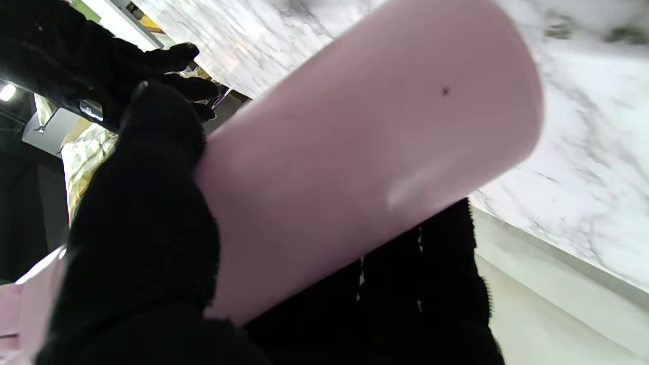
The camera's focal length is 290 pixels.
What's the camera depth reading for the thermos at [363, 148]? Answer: 0.08 m
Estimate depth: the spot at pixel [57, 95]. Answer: 0.22 m
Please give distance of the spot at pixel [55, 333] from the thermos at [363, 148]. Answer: 0.08 m
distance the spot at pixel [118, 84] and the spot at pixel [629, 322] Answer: 0.66 m
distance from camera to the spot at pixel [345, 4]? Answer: 0.22 m
